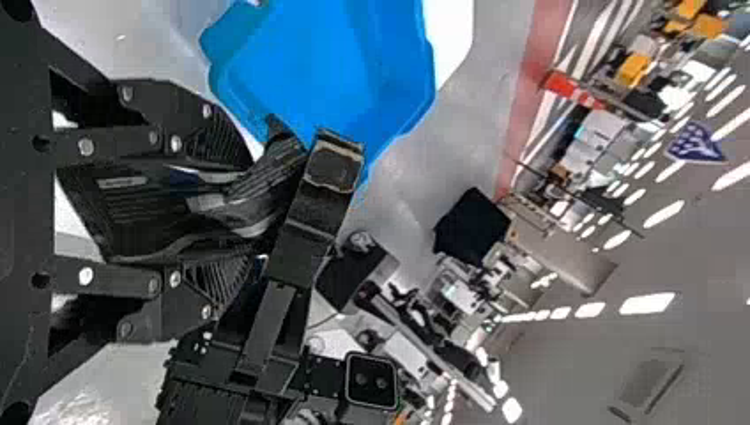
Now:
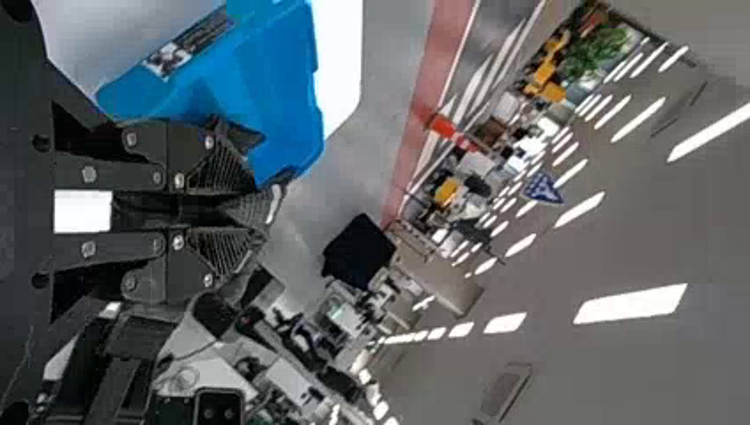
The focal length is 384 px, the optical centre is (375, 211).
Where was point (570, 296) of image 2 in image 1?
[735, 273]
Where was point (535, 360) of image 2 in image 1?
[689, 347]
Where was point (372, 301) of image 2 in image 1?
[487, 279]
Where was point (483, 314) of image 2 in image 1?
[618, 293]
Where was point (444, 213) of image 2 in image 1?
[564, 183]
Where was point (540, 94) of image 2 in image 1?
[688, 31]
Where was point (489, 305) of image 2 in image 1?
[624, 283]
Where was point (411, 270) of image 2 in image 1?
[528, 245]
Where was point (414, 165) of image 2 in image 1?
[528, 132]
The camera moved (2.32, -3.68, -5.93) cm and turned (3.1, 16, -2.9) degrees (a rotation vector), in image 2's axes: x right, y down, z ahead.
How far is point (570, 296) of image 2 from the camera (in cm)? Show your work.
In image 1: (735, 273)
Lens distortion: small
Without the rotation = (735, 273) rotated by (-3.1, -16, 2.9) degrees = (571, 294)
Shift in y = 294 - 296 = -2 px, too small to triangulate
Estimated depth ~ 410.2 cm
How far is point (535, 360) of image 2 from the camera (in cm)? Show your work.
In image 1: (689, 347)
Lens distortion: small
Without the rotation = (689, 347) rotated by (-3.1, -16, 2.9) degrees = (538, 358)
Shift in x = 538 - 535 = 3 px, too small to triangulate
Estimated depth ~ 377.7 cm
